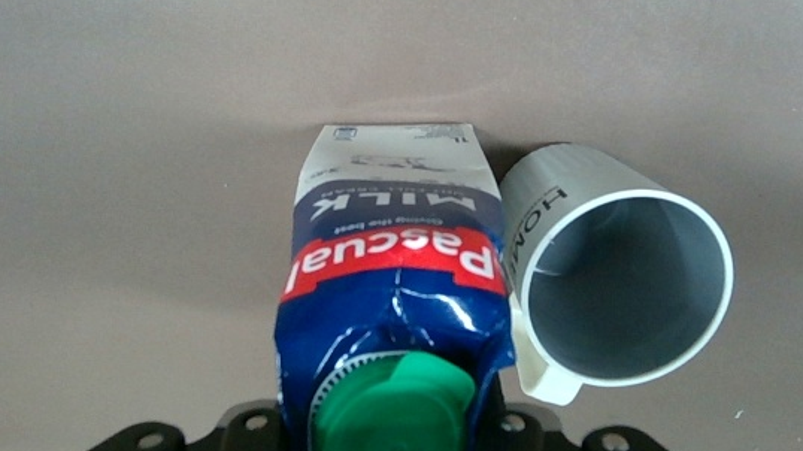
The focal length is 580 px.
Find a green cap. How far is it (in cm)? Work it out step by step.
Location: (393, 436)
Edge pixels: (308, 439), (464, 439)
Size in pixels = 464 - 308 = 156 px
Physical size ~ 3.0 cm
Depth = focal length * physical size / size in pixels = 580 * 3.0 / 156 = 11.2 cm
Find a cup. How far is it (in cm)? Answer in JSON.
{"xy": [624, 287], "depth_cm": 27.8}
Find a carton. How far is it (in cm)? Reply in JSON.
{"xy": [385, 250], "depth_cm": 12.7}
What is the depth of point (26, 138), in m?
0.282
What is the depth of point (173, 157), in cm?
28.9
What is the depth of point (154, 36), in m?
0.273
